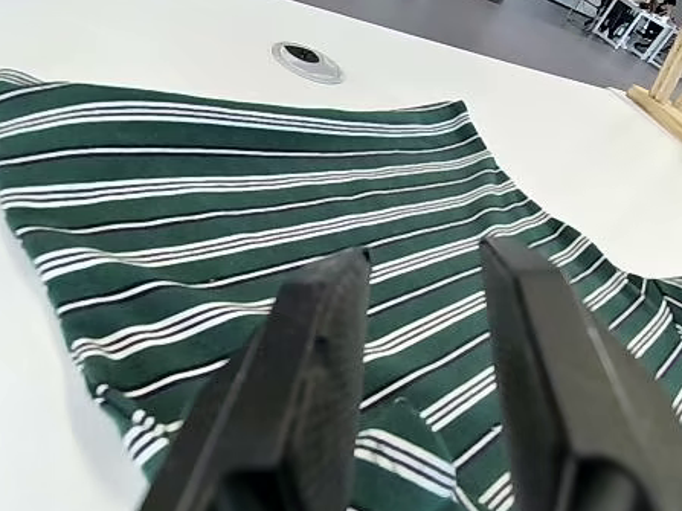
Prompt: Depth to the spot at column 9, row 203, please.
(A) 120 mm
(B) 194 mm
Response: B

Prompt: Depth to the spot at column 336, row 263, please.
(A) 83 mm
(B) 153 mm
Response: A

Prompt: Depth to the spot at column 305, row 224, please.
(A) 87 mm
(B) 148 mm
(C) 252 mm
Response: C

Prompt: Depth to the spot at column 371, row 479, please.
(A) 109 mm
(B) 215 mm
(C) 153 mm
(D) 301 mm
Response: C

Prompt: Depth to the spot at column 26, row 89, please.
(A) 157 mm
(B) 230 mm
Response: B

